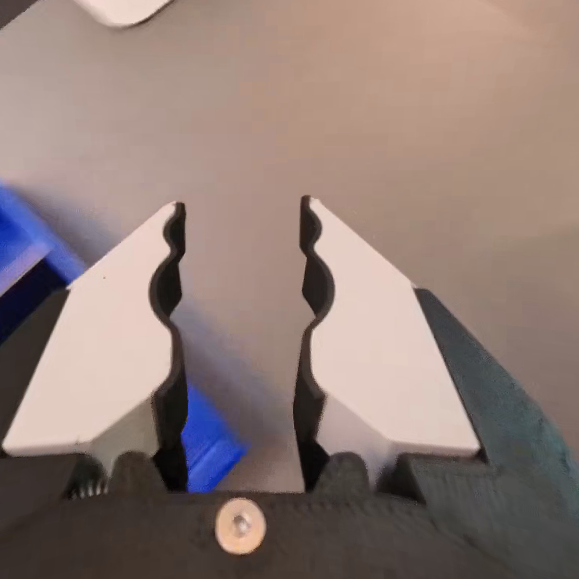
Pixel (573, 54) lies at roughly 32.3 centimeters from the camera.
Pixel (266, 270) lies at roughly 29.0 centimeters from the camera.
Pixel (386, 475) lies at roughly 7.0 centimeters from the camera.
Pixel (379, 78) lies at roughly 31.9 centimeters from the camera.
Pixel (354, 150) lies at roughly 30.7 centimeters from the camera.
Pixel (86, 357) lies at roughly 7.4 centimeters from the camera.
